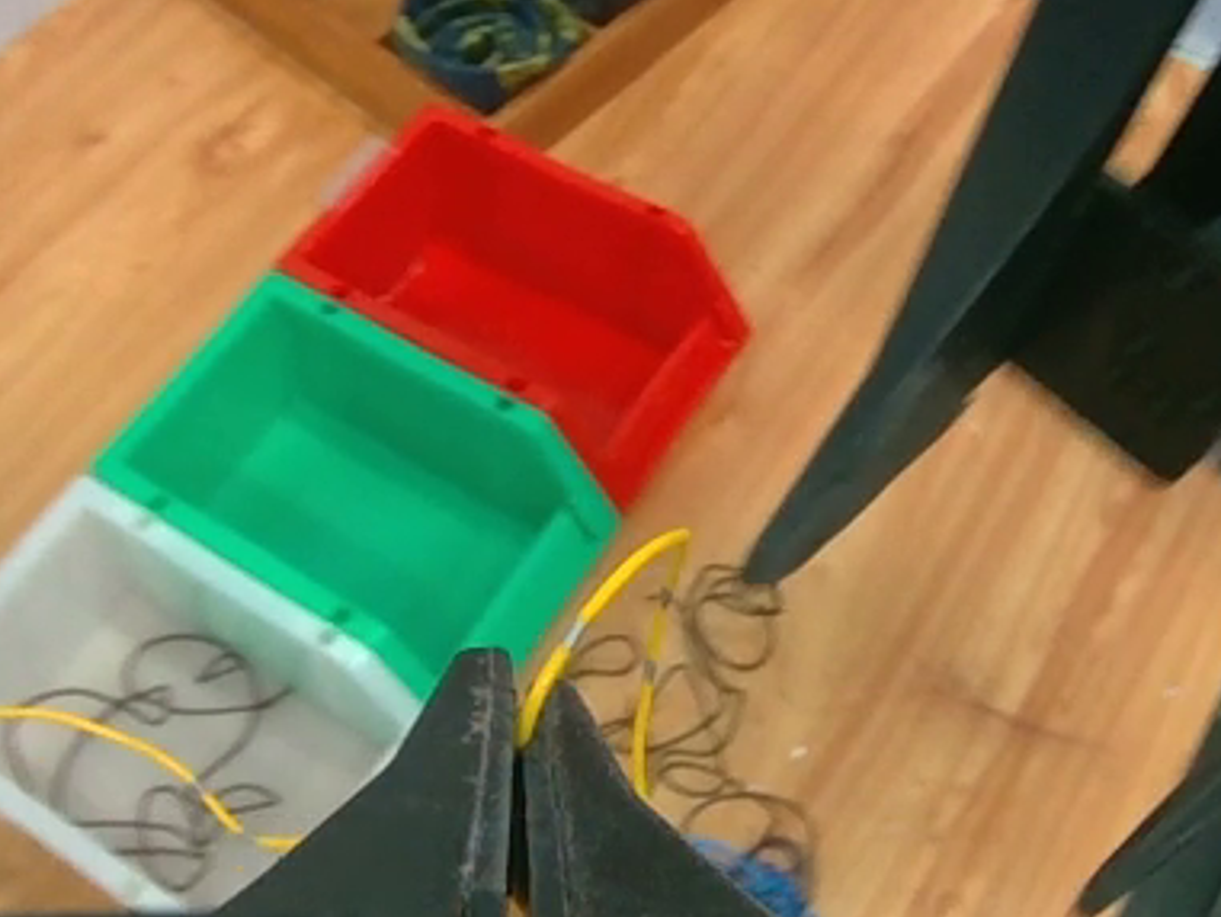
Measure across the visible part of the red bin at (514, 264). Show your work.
Actual span ≈ 18.1 cm
Edges: (372, 167), (700, 397)
Span in the image = √((700 − 372)² + (397 − 167)²) = 401 px
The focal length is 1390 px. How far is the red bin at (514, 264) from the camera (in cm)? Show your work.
Depth = focal length × actual span ÷ span in the image = 1390 × 18.1 ÷ 401 = 62.7 cm
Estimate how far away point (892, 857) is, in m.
0.556
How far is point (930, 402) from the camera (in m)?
0.229
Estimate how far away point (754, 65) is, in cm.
76.5
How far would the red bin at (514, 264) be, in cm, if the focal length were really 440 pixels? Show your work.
Depth = focal length × actual span ÷ span in the image = 440 × 18.1 ÷ 401 = 19.9 cm
